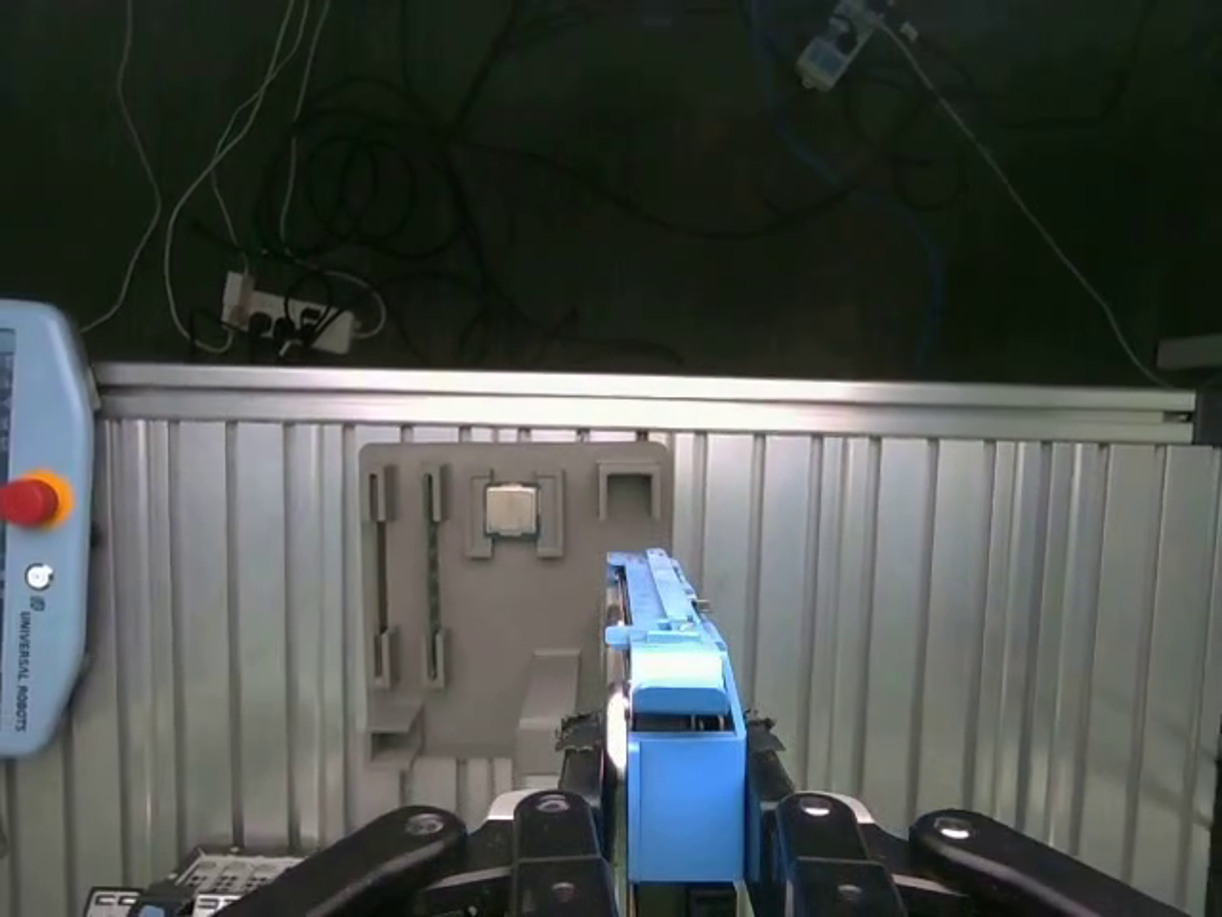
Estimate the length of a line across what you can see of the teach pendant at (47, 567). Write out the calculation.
Real size ≈ 28.3 cm
Edge pixels: (47, 306), (47, 744)
Size in pixels = 744 − 306 = 438 px
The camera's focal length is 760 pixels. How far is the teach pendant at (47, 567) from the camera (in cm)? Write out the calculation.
Depth = focal length × real size ÷ size in pixels = 760 × 28.3 ÷ 438 = 49.1 cm
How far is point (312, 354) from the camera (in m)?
1.304
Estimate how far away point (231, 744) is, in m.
0.524
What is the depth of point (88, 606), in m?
0.513
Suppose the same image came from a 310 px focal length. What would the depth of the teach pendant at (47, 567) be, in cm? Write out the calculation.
Depth = focal length × real size ÷ size in pixels = 310 × 28.3 ÷ 438 = 20.0 cm
